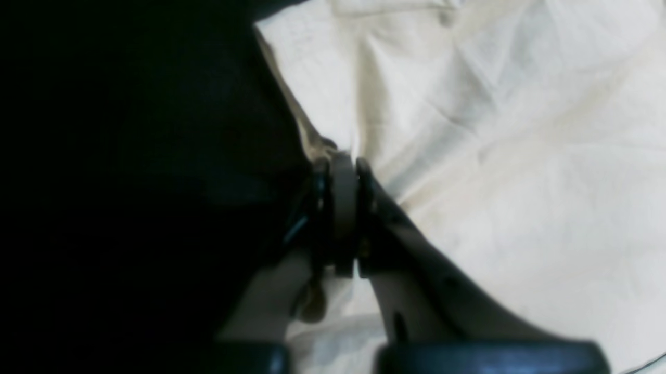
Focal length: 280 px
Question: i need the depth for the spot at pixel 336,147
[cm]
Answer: 11.4 cm, roughly.

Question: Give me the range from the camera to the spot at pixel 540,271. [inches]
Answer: Somewhere near 5.6 in.

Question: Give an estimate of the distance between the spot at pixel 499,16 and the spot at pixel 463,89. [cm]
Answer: The distance is about 3.4 cm.

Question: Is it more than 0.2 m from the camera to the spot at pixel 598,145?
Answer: No.

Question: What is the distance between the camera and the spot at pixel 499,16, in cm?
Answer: About 12.0 cm.

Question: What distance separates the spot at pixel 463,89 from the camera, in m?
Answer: That's 0.122 m.

